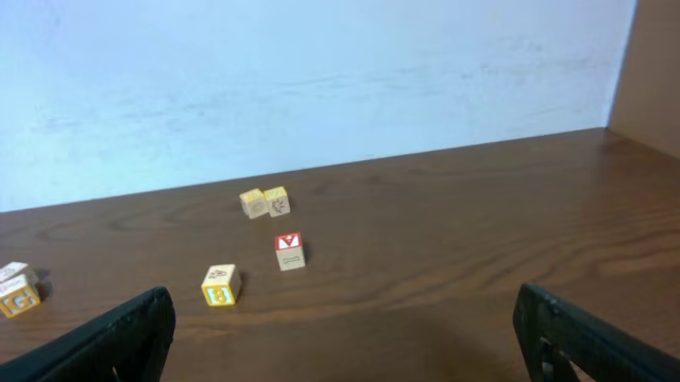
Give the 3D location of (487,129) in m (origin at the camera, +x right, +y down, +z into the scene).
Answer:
(0.275, -0.109, 0.630)

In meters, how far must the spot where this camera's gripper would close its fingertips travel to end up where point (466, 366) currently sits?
0.239

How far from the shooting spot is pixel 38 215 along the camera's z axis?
1.968ft

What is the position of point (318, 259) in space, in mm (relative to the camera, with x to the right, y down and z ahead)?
(-22, 84, 416)

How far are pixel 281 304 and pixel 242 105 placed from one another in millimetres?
348

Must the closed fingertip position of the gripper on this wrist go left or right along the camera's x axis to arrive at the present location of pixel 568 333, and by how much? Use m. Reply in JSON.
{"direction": "right", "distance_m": 0.050}

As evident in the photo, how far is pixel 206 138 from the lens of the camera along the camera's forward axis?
23.31 inches

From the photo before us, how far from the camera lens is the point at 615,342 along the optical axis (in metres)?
0.063

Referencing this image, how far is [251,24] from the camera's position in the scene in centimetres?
51.6

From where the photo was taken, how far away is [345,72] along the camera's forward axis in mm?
560

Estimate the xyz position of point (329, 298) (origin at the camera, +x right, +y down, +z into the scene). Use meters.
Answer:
(-0.007, 0.114, 0.359)

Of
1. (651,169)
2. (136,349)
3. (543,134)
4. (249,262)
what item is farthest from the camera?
(543,134)

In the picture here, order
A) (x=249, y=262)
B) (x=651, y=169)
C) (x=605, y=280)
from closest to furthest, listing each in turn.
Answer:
(x=605, y=280), (x=249, y=262), (x=651, y=169)

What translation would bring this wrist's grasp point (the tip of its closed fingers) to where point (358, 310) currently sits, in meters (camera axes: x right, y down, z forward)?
(0.022, 0.085, 0.246)

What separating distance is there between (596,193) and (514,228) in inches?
5.91

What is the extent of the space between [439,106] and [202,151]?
42.1 centimetres

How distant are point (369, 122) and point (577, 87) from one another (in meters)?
0.377

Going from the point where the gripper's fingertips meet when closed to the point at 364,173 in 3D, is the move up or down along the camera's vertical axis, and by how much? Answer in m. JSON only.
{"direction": "up", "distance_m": 0.062}

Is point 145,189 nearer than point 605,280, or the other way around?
point 605,280

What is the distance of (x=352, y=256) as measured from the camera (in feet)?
1.354

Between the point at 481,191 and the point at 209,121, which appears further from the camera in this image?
the point at 209,121

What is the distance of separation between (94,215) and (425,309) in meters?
0.556

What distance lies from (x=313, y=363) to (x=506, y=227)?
0.283m

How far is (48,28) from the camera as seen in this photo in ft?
1.631

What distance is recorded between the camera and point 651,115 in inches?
21.96

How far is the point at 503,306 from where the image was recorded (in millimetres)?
325

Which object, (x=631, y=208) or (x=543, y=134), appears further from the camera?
(x=543, y=134)
